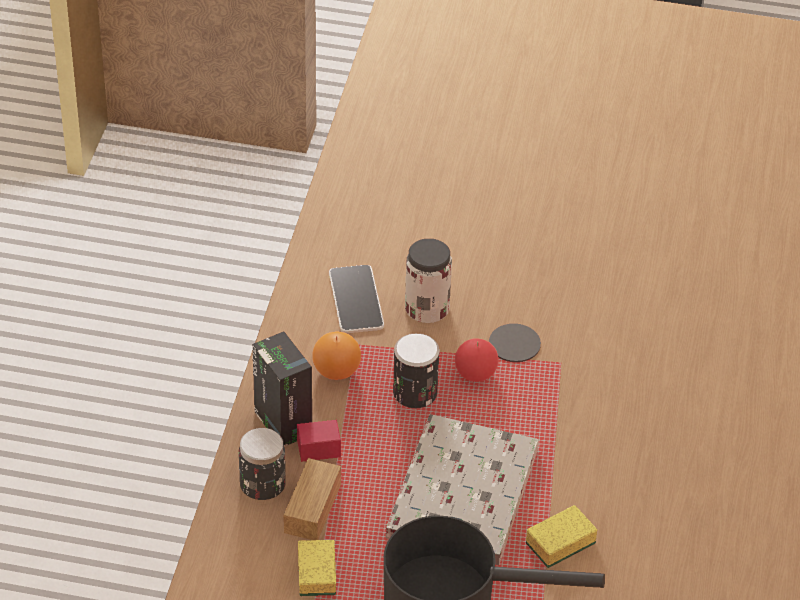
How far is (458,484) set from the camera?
12.345 ft

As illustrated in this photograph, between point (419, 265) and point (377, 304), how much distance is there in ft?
0.487

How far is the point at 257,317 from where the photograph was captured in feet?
17.441

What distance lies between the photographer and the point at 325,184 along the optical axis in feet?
14.099

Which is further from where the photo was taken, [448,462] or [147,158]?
[147,158]

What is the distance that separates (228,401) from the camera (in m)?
5.134

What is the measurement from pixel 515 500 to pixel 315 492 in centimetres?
31.7

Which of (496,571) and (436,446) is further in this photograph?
(436,446)

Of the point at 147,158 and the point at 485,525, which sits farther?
the point at 147,158

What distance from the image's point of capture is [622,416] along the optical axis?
3.911 metres

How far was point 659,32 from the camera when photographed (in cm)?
463.0

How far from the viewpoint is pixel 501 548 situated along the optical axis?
12.048 ft

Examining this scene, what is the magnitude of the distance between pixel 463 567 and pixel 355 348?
45.1 cm

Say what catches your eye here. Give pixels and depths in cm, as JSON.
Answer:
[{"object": "can", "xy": [415, 371], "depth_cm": 384.4}, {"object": "jar", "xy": [428, 280], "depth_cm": 397.3}]

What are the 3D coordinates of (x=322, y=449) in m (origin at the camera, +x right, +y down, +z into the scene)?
(-0.125, 0.241, 3.811)

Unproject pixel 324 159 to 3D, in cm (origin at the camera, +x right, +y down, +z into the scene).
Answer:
(-13.9, -25.9, 434.6)

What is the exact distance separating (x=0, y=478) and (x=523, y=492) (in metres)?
1.572

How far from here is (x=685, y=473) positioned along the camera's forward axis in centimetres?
382.5
